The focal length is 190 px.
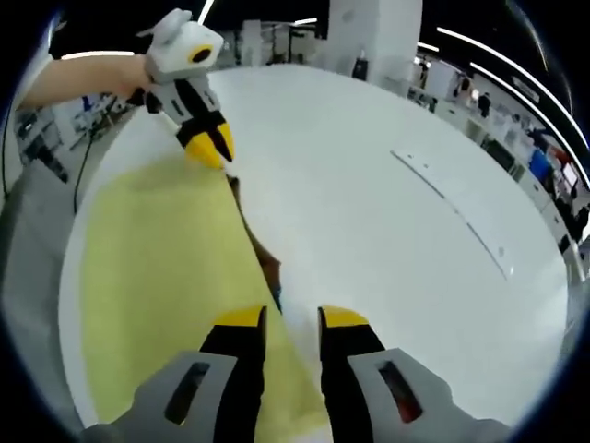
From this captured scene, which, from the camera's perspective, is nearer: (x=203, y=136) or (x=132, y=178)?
(x=203, y=136)

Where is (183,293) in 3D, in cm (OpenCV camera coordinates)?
(-8.5, 5.6, 12.9)

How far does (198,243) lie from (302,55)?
208.84 inches

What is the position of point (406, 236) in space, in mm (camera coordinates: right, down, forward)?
(120, 16, 181)

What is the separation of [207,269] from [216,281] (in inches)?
0.53

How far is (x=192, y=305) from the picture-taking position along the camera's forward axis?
124 mm

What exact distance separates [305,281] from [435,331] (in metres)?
0.129

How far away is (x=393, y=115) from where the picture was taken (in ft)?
1.501

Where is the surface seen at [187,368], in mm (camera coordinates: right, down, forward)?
(-37, 52, 47)

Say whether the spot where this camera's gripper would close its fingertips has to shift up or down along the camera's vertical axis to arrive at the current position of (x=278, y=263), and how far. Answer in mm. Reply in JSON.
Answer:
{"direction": "up", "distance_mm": 23}

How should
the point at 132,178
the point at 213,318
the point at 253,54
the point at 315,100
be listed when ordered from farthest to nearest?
the point at 253,54 → the point at 315,100 → the point at 132,178 → the point at 213,318

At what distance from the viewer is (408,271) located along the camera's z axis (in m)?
0.155

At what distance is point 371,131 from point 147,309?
44.6cm

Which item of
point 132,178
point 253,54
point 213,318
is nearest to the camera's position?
point 213,318

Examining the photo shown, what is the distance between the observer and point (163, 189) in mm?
206

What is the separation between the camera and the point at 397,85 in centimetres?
180.9

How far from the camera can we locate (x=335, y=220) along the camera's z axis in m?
0.193

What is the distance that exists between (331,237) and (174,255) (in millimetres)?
145

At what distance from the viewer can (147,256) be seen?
0.478ft

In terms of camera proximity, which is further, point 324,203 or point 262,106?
point 262,106

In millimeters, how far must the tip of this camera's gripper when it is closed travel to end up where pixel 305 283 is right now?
23

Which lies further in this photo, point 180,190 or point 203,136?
point 180,190

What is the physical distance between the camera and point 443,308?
0.128 metres

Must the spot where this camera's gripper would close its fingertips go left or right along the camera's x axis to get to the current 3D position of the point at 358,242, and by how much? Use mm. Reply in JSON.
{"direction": "right", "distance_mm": 51}

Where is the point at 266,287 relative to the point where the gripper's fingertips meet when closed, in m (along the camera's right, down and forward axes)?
(-0.030, -0.007, 0.010)

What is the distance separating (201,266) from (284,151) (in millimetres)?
199

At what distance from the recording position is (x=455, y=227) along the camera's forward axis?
19.1 centimetres
